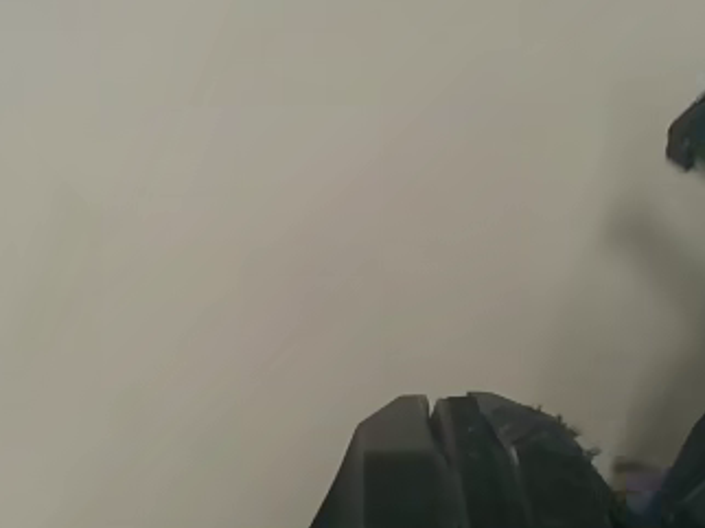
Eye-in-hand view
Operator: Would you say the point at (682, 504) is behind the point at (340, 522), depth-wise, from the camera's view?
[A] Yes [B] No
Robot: A
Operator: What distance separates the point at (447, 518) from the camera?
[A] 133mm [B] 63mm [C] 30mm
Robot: B
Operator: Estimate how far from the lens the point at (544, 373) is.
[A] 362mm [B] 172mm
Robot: B
